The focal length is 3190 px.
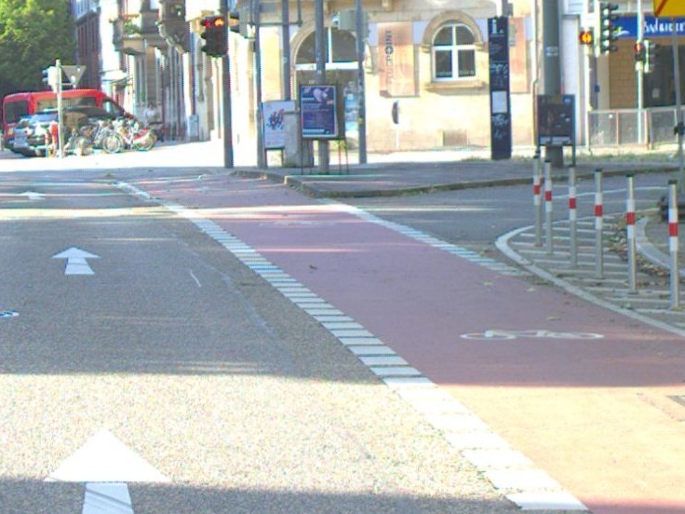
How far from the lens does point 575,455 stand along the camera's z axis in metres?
13.6

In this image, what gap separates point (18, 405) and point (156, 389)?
1.03 meters

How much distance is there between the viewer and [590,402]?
15743mm

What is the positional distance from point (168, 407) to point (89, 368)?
2.05 meters

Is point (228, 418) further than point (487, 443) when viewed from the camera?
Yes

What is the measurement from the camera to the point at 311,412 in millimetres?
15294

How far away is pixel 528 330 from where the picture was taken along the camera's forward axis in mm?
20614

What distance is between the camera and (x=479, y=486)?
1245cm

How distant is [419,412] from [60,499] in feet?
12.0

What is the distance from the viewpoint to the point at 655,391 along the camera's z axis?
16.2m

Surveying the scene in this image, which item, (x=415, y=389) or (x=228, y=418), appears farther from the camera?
(x=415, y=389)

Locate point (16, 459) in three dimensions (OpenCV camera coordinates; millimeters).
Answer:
(-1359, 840, 13258)

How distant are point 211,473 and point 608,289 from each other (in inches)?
492

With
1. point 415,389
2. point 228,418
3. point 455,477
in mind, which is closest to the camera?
point 455,477

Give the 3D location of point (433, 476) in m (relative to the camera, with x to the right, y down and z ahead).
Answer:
(0.36, 0.87, 12.87)

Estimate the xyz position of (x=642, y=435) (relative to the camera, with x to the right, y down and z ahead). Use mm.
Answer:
(1337, 788, 14342)

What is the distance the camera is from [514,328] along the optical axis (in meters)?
20.7

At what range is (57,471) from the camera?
42.4ft

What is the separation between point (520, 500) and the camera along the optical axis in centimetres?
1215

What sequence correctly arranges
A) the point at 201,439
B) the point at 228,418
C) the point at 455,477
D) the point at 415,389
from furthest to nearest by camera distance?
1. the point at 415,389
2. the point at 228,418
3. the point at 201,439
4. the point at 455,477

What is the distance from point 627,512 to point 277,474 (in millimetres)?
1729

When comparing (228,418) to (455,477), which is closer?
(455,477)

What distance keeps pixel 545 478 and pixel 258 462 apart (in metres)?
1.29
